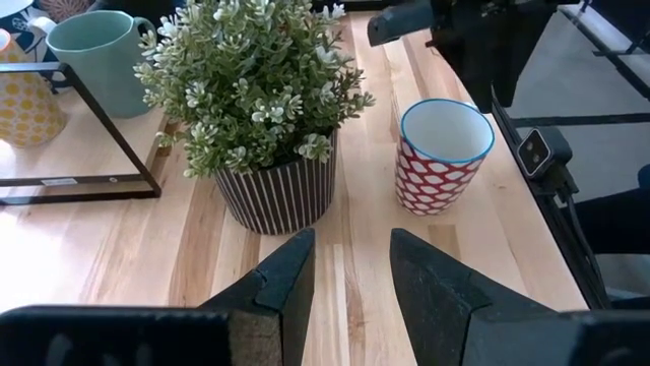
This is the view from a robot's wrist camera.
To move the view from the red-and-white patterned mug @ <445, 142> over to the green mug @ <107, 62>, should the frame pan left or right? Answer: left
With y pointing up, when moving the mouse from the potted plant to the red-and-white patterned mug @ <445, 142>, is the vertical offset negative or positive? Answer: negative
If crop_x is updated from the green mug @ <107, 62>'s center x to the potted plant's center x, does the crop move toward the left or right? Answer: right
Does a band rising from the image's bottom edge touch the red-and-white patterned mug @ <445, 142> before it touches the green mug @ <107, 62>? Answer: yes
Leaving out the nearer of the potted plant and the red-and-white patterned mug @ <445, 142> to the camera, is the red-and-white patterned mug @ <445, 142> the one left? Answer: yes
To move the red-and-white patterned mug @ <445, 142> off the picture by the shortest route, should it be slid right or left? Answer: right
